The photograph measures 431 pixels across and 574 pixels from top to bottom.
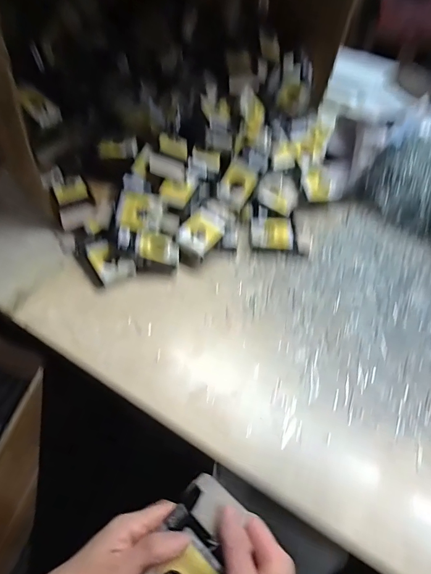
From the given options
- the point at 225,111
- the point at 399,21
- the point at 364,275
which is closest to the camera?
the point at 364,275

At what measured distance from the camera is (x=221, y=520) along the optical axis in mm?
315

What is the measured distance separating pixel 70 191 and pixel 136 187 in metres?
0.105

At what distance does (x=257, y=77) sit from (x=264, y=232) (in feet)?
1.061

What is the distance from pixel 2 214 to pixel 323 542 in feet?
1.997

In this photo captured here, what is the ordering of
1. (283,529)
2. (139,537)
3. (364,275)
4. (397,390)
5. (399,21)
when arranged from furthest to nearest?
(399,21) > (364,275) > (397,390) > (283,529) > (139,537)

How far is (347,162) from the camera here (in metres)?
0.676

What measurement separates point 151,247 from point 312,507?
0.368 metres

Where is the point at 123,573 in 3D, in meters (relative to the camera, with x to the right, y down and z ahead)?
(-0.067, 0.210, 0.278)

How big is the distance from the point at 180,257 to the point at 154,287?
0.062 meters

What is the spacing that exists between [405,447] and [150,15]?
73.3cm

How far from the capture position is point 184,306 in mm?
513

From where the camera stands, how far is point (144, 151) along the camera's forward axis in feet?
2.027

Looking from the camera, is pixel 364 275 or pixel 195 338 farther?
pixel 364 275

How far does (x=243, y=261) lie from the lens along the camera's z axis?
0.573m

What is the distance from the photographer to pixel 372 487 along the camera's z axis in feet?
1.283

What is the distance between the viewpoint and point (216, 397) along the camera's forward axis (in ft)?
1.441

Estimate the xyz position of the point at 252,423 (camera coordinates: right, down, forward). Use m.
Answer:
(0.042, 0.152, 0.424)

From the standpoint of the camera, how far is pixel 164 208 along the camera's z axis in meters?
0.559

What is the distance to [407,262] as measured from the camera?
601 mm

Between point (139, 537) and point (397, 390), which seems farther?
point (397, 390)

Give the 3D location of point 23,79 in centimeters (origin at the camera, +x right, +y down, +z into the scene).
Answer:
(-28.0, -30.1, 55.2)

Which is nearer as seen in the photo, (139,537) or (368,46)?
(139,537)
